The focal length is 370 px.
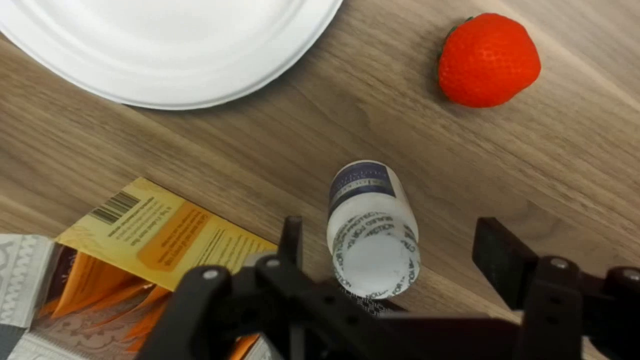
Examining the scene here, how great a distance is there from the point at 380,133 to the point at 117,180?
0.179 metres

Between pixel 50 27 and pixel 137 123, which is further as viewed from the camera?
pixel 137 123

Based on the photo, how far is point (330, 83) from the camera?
0.715 ft

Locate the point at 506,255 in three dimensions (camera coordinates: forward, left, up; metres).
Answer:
(0.135, -0.068, -0.027)

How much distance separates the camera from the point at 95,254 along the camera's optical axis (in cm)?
17.6

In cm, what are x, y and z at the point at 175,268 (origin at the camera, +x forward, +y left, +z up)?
(19.5, 7.8, -4.6)

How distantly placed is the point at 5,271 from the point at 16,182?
0.110 meters

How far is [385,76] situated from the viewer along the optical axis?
0.215 m

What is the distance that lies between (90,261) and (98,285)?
0.071 ft

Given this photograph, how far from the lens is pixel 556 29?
0.200m

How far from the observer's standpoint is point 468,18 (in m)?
0.201

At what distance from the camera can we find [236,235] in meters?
0.245

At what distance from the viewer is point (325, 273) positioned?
269mm

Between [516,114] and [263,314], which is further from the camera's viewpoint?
[516,114]

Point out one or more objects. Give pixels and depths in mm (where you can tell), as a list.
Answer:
- film-wrapped cap (377,262)
- plushy (488,61): 169 mm
- bottle (374,229): 162 mm

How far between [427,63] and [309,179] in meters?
0.100

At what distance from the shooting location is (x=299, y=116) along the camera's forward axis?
226 mm

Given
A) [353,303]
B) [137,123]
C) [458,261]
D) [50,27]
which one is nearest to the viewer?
[353,303]
